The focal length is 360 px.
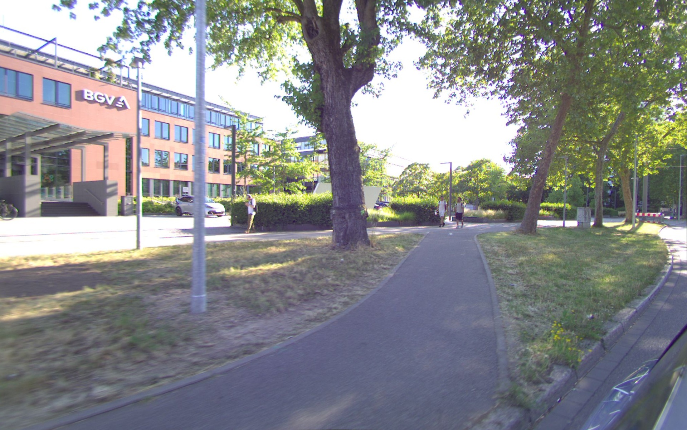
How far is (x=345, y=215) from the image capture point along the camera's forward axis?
9651 millimetres

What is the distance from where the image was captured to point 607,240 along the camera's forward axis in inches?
596

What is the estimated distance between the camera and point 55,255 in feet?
25.3

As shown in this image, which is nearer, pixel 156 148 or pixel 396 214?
pixel 396 214

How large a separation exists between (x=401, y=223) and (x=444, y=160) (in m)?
11.1

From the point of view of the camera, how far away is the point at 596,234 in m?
17.8

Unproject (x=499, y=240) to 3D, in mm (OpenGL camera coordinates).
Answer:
(5671, -1026, -12541)

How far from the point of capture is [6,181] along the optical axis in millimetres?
21990

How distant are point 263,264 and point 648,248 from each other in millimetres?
13483

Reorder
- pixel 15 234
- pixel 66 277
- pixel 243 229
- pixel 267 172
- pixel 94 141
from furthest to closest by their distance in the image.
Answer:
pixel 267 172 > pixel 94 141 > pixel 243 229 > pixel 15 234 > pixel 66 277

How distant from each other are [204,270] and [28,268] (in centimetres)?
322

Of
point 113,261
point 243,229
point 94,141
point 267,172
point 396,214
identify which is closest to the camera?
point 113,261

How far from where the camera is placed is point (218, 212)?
2637 cm

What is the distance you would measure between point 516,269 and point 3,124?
93.5ft

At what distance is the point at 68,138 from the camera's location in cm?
2270

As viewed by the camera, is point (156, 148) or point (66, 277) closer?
point (66, 277)

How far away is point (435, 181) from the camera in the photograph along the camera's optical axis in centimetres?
5109

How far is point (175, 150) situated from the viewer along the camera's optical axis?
4985 centimetres

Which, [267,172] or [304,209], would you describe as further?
[267,172]

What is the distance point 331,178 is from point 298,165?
2672cm

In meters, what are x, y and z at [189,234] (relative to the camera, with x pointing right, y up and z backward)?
(-5.26, -0.80, -12.46)

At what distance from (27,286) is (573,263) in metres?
10.9

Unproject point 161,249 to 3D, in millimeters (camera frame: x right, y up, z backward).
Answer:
(-4341, -905, -8691)
